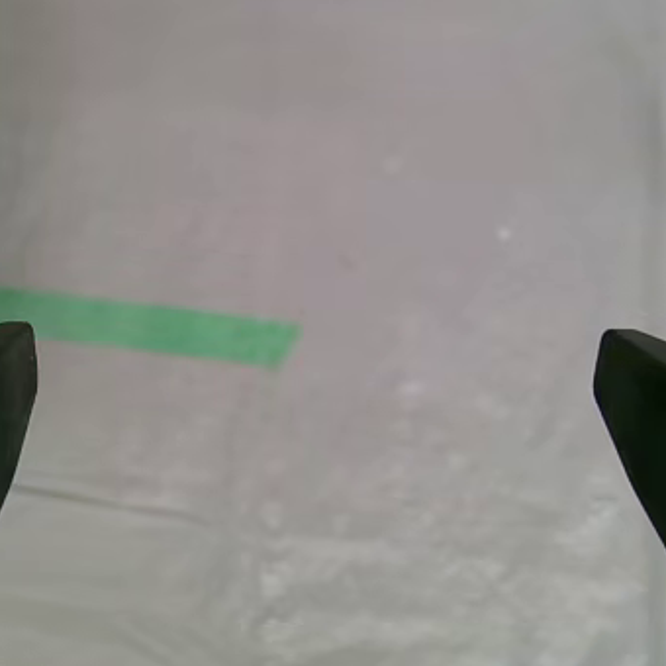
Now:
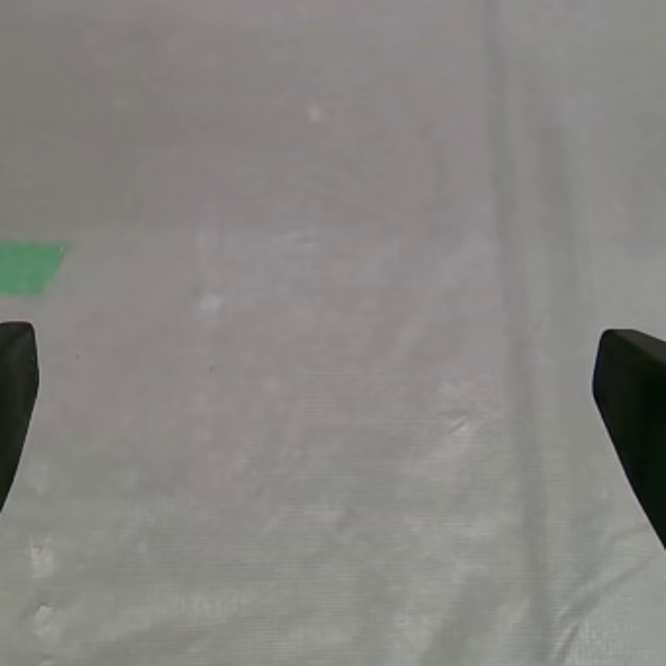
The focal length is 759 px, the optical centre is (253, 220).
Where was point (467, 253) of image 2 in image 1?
hidden
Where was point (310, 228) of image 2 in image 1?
[494, 331]
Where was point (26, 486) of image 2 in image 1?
[259, 522]
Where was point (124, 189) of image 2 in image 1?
[347, 283]
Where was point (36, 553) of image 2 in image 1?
[266, 576]
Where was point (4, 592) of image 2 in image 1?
[240, 604]
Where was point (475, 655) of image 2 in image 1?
out of view
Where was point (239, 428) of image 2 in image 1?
[428, 491]
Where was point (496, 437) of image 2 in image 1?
[631, 521]
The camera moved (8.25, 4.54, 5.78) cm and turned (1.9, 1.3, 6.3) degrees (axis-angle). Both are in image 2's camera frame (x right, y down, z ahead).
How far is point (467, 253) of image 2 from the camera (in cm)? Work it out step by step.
Match in image 1: hidden, so can't triangulate
Depth by eye ≈ 27.3 cm
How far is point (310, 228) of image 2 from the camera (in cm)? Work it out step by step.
Match in image 1: (494, 331)
Lens distortion: small
With the camera's turn undone = (494, 331) rotated by (-1.9, -1.3, -6.3) degrees = (488, 330)
Shift in x = 488 − 310 = 178 px
Pixels from centre = 488 − 253 = 235 px
Depth = (focal length × move right − pixels from centre × move ahead) / shift = (759 × 8.25 − 235 × 5.78) / 178 = (6261.75 − 1358.3) / 178 = 4903.45 / 178 = 27.5 cm
